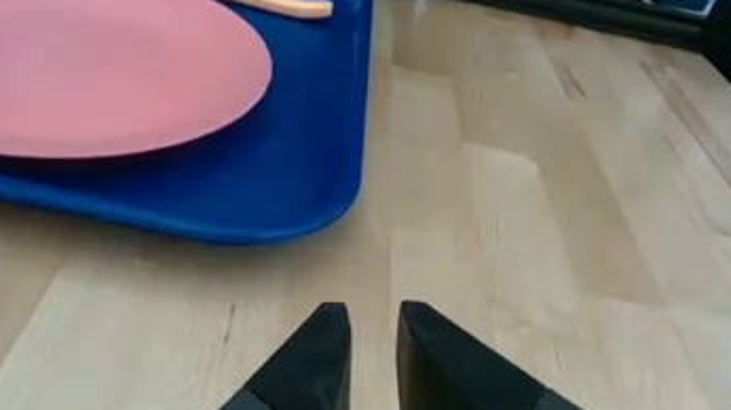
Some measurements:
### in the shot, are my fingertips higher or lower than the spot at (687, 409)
In the shot, the fingertips appear higher than the spot at (687, 409).

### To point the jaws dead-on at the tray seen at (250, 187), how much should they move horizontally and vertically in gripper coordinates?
The alignment correction needed for the tray seen at (250, 187) in gripper coordinates is 4 cm left and 6 cm down.

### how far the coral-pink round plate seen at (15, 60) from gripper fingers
The Euclidean distance from the gripper fingertips to the coral-pink round plate is 38 cm.

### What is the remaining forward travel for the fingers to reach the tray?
The forward distance from the fingertips along the gripper's pointing direction to the tray is 26 cm.

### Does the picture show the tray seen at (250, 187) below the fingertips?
No.

